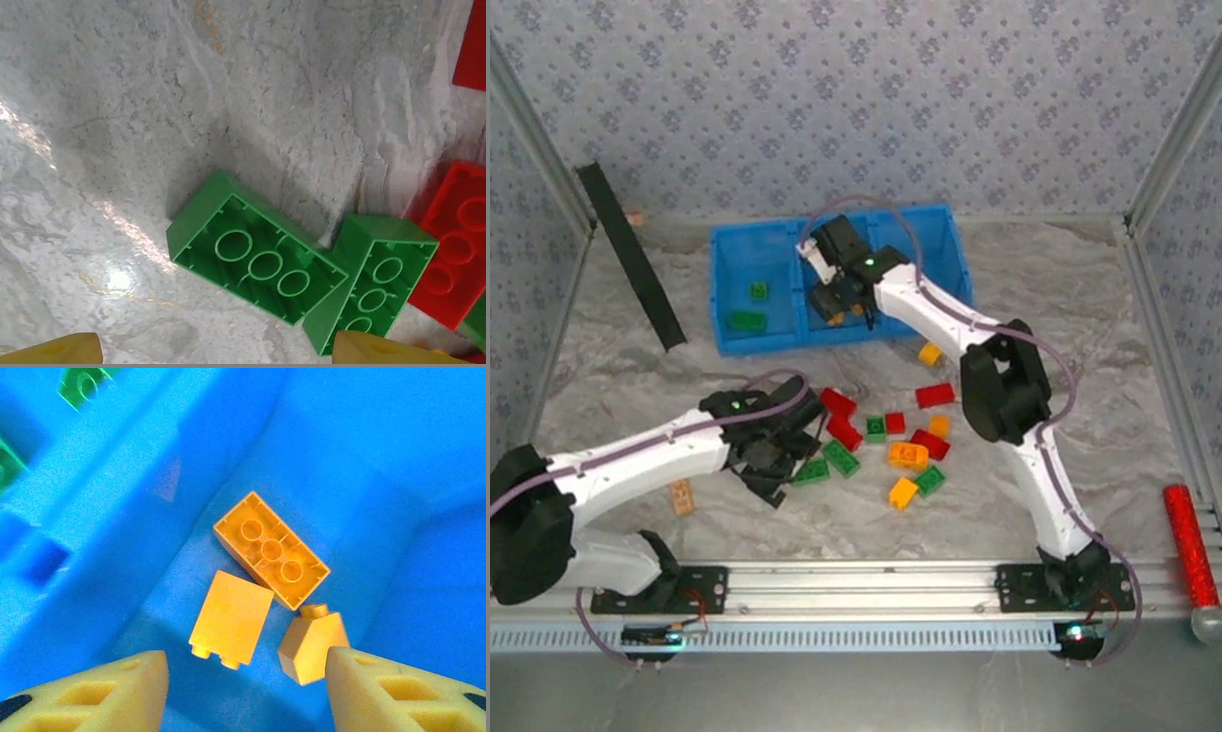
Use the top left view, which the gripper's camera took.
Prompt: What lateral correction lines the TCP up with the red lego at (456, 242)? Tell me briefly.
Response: For the red lego at (456, 242): 100 mm right.

